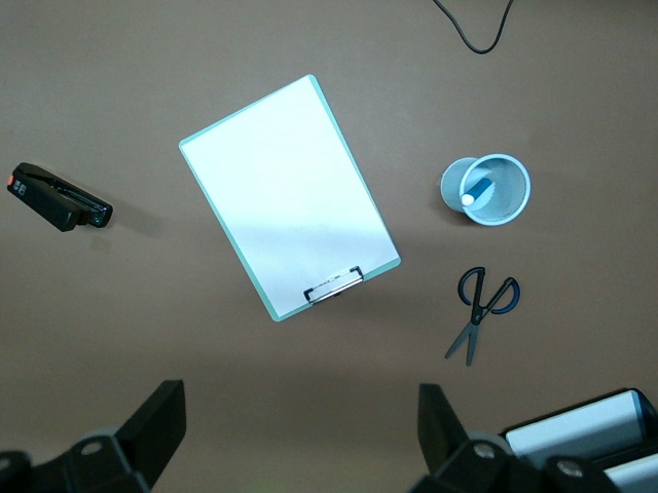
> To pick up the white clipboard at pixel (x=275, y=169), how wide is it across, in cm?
around 22.0 cm
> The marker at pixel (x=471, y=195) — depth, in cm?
around 49.6 cm
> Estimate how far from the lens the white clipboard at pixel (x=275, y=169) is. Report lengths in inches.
around 23.1 in
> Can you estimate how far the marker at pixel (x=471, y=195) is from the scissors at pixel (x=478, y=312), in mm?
around 219 mm
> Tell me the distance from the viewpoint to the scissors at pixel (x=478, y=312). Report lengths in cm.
around 62.6 cm
